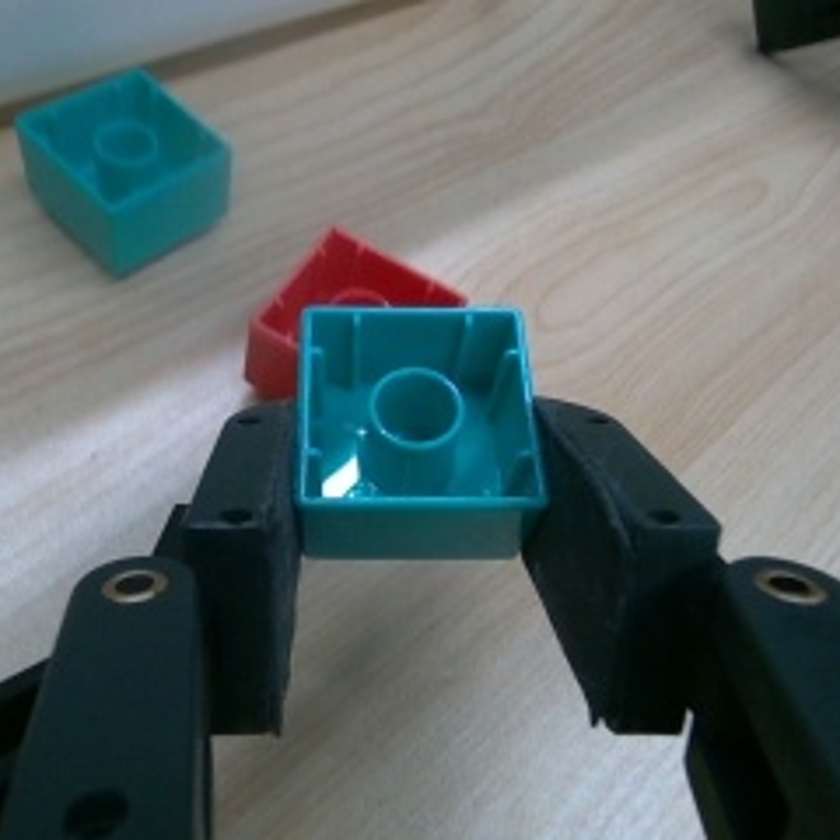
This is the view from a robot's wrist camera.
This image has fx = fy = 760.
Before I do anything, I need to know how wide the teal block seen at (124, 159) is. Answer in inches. 1.5 inches
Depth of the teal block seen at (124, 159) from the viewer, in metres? 0.163 metres
